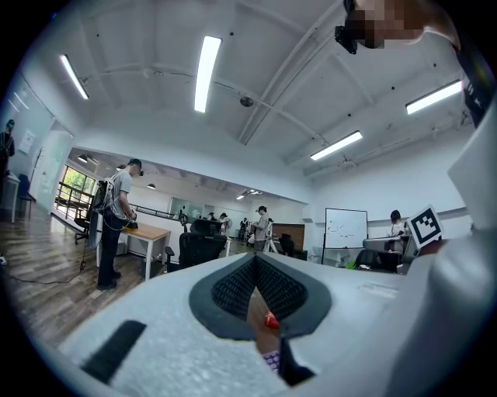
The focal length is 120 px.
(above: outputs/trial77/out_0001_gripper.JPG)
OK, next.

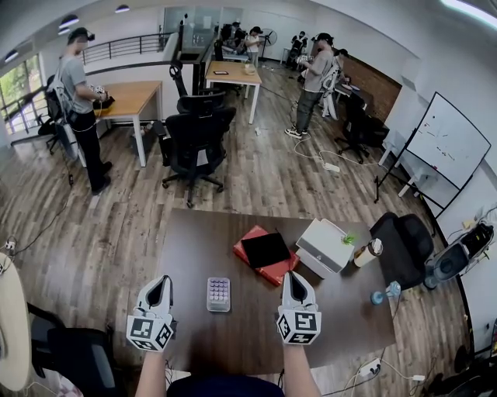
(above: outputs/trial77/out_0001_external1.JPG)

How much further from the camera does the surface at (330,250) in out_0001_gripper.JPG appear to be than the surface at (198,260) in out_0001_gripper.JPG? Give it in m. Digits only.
1.39
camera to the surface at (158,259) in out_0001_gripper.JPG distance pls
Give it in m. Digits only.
1.90
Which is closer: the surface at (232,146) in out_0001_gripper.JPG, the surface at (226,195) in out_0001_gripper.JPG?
surface at (232,146) in out_0001_gripper.JPG
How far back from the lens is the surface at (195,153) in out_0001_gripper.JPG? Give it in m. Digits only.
2.66
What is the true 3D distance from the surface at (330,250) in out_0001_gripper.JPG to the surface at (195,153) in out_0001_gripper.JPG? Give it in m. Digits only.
4.16
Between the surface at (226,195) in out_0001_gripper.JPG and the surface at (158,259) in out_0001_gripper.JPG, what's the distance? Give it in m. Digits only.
4.04
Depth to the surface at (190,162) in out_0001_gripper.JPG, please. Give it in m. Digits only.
2.59
